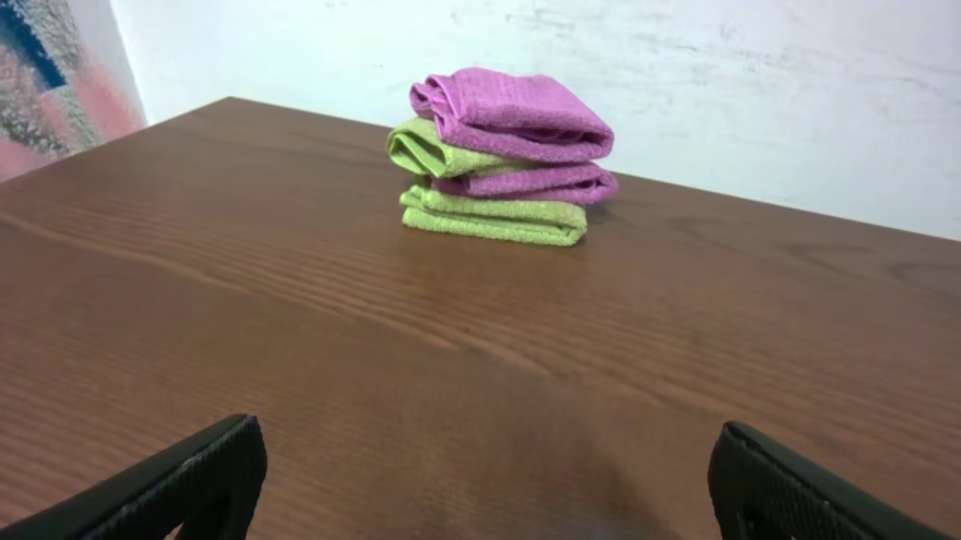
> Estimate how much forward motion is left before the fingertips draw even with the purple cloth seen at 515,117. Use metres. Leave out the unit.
0.313
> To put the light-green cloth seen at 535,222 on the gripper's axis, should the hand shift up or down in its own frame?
down
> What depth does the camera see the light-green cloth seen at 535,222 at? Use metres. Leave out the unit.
0.427
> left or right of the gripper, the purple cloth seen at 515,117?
right
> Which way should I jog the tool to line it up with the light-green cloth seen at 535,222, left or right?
right
